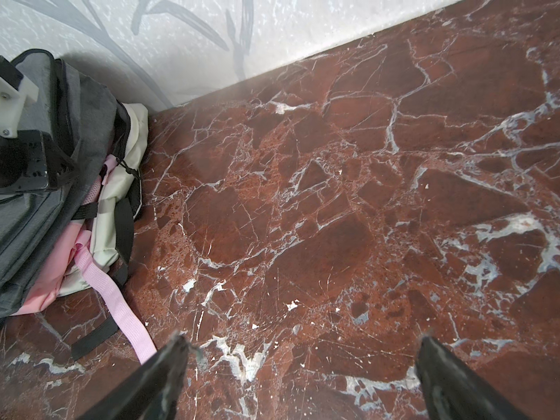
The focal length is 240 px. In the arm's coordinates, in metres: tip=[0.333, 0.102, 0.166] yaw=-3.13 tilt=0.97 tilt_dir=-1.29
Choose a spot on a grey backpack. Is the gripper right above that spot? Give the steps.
Grey backpack: at (46, 218)
Going straight down, the gripper lands at: (363, 341)
Error right in the picture ≈ -0.416 m
Error up in the picture ≈ 0.143 m
Picture right, in the arm's axes = (cos(yaw), sin(yaw)) = (cos(-3.13), sin(-3.13)) = (-1.000, -0.012)
Picture up, in the arm's axes = (-sin(yaw), cos(yaw)) = (0.012, -1.000)
Move = error right * picture right + error up * picture up = -0.416 * (-1.000, -0.012) + 0.143 * (0.012, -1.000) = (0.418, -0.138) m
Target = tip + move = (0.333, 0.102) + (0.418, -0.138) = (0.751, -0.036) m
Distance to move = sqrt(0.418^2 + (-0.138)^2) = 0.440 m
Lined up (within 0.02 m)? 0.440 >= 0.02, so no
